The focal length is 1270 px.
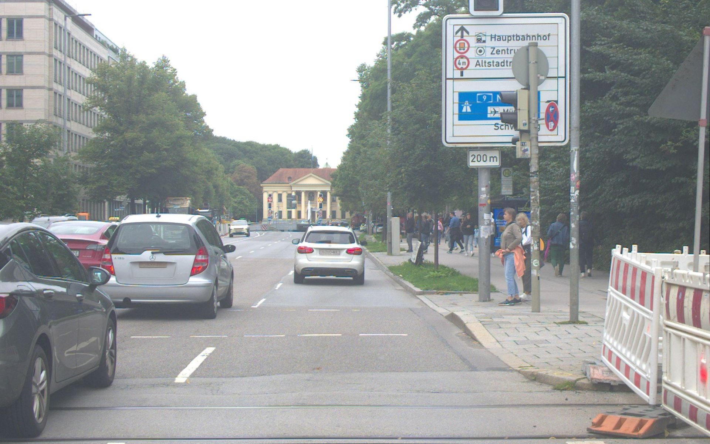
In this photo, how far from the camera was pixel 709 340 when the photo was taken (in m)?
8.00

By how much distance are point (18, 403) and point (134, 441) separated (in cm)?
95

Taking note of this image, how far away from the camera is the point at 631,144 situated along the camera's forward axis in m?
29.5

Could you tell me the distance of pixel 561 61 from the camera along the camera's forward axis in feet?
76.2

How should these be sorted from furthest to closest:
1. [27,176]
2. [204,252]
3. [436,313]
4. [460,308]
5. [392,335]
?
[27,176] → [460,308] → [436,313] → [204,252] → [392,335]

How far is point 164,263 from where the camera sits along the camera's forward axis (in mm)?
17869

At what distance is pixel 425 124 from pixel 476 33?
11.2m

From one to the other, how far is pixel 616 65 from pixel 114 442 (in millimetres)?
24399

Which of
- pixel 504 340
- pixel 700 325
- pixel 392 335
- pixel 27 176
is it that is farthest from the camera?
pixel 27 176

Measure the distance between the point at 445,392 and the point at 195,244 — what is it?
8.06 m

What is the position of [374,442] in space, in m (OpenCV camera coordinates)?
(0.14, 1.48, 8.41)

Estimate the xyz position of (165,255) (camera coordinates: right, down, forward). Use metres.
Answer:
(-2.66, 0.54, 17.95)

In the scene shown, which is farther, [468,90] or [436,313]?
[468,90]

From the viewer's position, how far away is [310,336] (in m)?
15.7

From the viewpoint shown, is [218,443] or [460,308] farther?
[460,308]

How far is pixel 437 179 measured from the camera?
3426cm

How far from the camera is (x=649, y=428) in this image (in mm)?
8378

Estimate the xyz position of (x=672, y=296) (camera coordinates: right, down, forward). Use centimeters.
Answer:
(221, 55, 878)

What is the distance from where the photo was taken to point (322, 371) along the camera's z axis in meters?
12.0

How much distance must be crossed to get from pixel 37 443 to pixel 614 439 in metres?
3.77

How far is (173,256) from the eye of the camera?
58.9 ft

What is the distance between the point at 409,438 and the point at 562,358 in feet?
15.3
